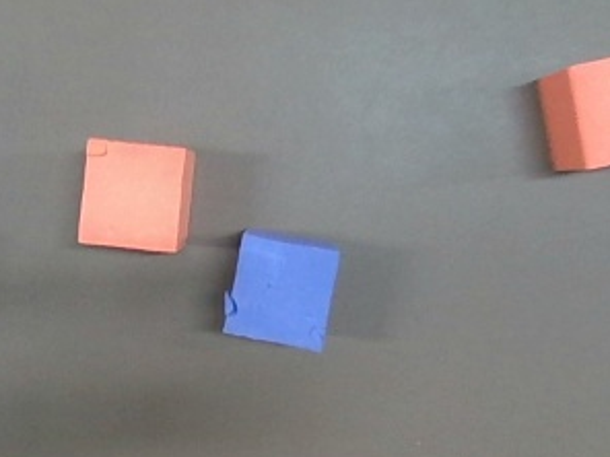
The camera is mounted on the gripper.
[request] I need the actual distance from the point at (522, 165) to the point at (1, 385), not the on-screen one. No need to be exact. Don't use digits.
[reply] Fifteen inches
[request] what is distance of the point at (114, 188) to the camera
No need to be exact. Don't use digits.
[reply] Eighteen inches
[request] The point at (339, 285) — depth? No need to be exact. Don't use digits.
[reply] Twenty-one inches
